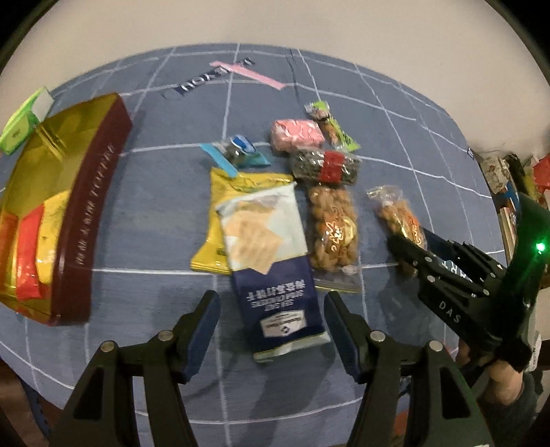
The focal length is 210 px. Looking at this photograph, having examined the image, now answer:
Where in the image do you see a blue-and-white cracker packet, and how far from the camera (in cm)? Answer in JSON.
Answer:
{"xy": [272, 261], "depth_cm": 13.6}

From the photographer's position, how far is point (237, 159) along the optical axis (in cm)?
17.2

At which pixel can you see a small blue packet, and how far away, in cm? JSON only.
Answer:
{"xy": [237, 155], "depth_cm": 16.9}

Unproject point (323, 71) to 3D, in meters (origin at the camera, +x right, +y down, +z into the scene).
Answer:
(0.091, -0.290, 0.276)

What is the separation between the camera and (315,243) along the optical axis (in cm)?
16.4

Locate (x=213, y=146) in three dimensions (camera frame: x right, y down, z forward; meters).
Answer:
(-0.050, -0.077, 0.165)

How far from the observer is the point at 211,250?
0.143m

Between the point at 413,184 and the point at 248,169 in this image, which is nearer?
the point at 248,169

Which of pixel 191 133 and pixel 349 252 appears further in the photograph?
pixel 191 133

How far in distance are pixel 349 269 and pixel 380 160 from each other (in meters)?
0.153

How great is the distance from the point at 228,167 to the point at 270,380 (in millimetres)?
173

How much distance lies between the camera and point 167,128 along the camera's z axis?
19.1 cm

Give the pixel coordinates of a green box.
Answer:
(24,120)

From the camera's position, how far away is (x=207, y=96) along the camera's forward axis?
0.702 feet

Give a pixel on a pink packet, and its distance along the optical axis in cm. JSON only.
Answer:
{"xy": [297, 134], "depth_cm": 18.1}

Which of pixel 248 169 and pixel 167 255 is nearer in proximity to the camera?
pixel 167 255

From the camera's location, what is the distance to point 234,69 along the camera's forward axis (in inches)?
9.47

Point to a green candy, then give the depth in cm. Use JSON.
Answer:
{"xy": [332, 127], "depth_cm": 20.9}

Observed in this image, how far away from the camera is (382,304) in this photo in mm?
169

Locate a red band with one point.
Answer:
(325, 169)

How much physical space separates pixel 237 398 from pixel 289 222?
0.460 ft

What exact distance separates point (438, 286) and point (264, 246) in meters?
0.125

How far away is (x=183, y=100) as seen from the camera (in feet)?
0.678
